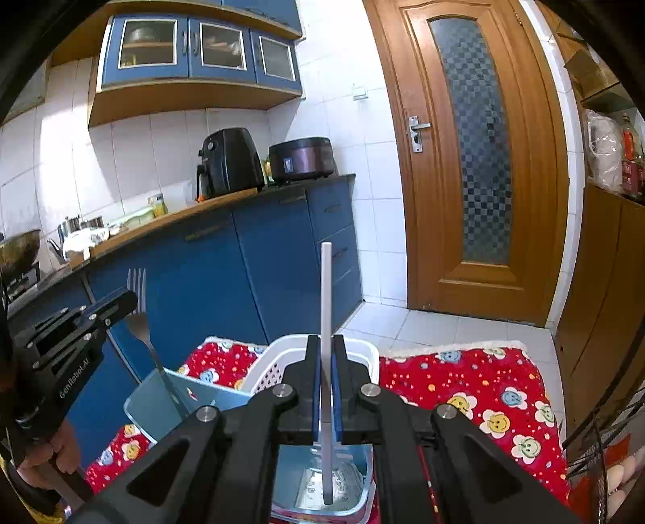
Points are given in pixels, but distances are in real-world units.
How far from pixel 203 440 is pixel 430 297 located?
1389 millimetres

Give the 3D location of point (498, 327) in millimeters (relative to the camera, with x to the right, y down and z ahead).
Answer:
(946, 254, 1075)

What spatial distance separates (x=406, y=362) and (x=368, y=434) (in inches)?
10.42

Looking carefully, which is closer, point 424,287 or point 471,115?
point 471,115

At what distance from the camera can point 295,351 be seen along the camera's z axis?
296 millimetres

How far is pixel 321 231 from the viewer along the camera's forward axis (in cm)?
109.5

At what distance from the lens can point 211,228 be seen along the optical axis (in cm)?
63.5

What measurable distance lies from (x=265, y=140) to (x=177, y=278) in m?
1.181

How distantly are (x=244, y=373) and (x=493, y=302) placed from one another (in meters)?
1.264

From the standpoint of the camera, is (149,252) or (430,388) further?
(149,252)

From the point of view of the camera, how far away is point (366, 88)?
3.169 feet

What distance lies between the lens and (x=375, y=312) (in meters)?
1.454

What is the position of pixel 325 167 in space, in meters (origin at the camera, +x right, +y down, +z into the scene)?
(0.009, -0.531, 1.087)

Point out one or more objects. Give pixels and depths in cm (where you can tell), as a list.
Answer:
- red flowered cloth [464,383]: 25.8 cm
- metal fork [139,319]: 17.3 cm
- wooden door [480,161]: 86.0 cm
- light-blue utensil holder [153,397]: 16.7 cm
- long white utensil [325,282]
- counter [226,258]: 69.6 cm

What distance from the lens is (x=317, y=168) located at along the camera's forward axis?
106.1cm

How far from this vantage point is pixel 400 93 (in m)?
0.884

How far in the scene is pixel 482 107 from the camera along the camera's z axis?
72.3cm

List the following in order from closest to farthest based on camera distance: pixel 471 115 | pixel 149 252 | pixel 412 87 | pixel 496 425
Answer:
pixel 496 425 < pixel 149 252 < pixel 471 115 < pixel 412 87
